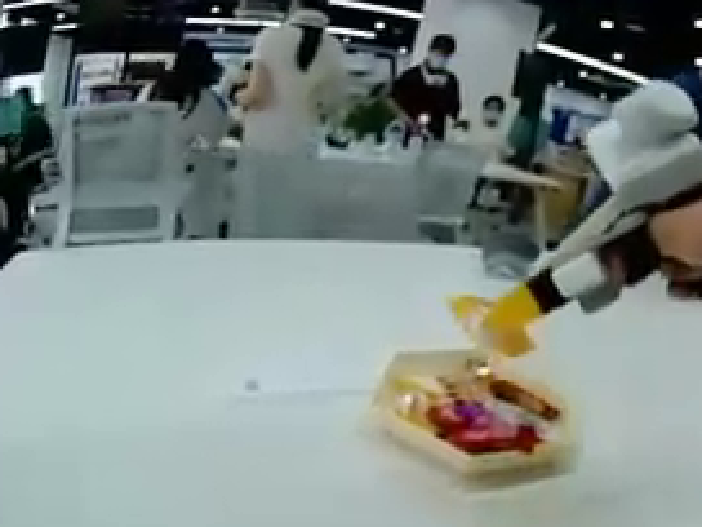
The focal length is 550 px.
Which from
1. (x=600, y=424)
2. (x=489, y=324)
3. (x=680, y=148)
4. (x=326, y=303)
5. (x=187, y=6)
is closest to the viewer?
(x=680, y=148)

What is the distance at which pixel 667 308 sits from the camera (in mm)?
960

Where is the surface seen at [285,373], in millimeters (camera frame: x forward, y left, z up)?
(596, 75, -115)

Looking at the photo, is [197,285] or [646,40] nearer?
[197,285]

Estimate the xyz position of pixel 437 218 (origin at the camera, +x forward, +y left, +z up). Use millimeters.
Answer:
(2516, -391, 207)

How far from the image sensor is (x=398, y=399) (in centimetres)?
51.3

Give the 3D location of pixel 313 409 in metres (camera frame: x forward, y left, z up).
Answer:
(0.529, 0.040, -0.139)

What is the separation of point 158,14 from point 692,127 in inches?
113.05

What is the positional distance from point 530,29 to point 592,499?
18.908 feet

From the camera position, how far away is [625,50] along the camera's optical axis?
5.214 m

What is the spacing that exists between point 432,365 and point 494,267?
49.1 cm

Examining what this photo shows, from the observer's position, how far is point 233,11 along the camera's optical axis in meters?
6.124

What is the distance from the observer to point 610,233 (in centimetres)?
30.2

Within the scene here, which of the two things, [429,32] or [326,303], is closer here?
[326,303]

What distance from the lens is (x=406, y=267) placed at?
1027mm

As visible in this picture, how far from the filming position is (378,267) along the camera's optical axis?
39.90 inches

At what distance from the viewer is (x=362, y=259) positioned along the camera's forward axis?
1.054m

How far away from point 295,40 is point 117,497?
78.00 inches

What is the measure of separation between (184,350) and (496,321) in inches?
16.31

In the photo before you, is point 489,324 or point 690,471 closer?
point 489,324

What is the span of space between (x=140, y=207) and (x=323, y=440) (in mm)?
1790

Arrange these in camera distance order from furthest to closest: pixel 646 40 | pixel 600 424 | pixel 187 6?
pixel 646 40 → pixel 187 6 → pixel 600 424

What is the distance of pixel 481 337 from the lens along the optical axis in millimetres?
371
